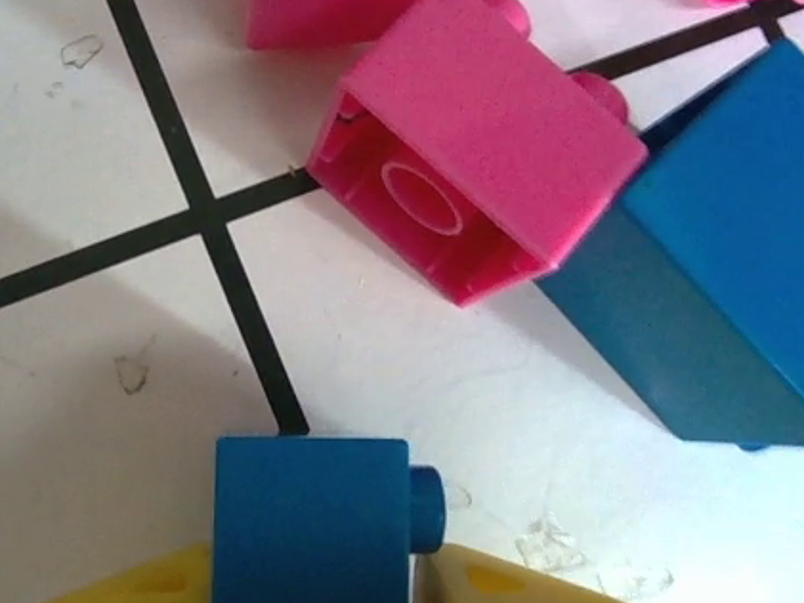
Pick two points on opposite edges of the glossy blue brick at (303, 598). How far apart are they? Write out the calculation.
Actual size ≈ 2.0 cm
Edge pixels: (210, 597), (410, 600)
Apparent size = √((410 - 210)² + (600 - 597)²) = 200 px
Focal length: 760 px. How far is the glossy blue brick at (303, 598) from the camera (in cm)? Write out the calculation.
Distance = focal length · actual size / apparent size = 760 · 2.0 / 200 = 7.6 cm
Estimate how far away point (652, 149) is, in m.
0.090
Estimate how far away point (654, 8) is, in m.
0.124
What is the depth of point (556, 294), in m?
0.111
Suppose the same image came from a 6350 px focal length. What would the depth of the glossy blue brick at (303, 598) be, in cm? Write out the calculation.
Distance = focal length · actual size / apparent size = 6350 · 2.0 / 200 = 63.5 cm
